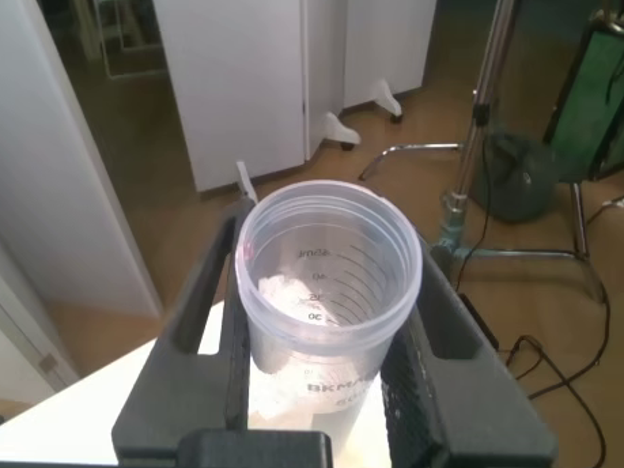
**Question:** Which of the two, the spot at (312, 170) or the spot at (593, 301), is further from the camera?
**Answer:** The spot at (312, 170).

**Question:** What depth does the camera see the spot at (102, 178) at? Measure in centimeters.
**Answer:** 89 centimetres.

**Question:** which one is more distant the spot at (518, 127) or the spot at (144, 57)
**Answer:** The spot at (144, 57).

